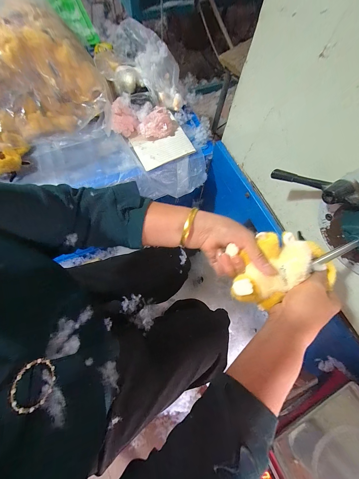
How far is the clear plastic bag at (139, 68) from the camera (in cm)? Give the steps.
Edges: (105, 21), (178, 110)
True size ≈ 37.0 cm
Size in pixels = √((178 − 105)² + (110 − 21)²) = 115 px
Focal length ≈ 200 px
Distance from the camera = focal length × true size ÷ size in pixels = 200 × 37.0 ÷ 115 = 64.3 cm
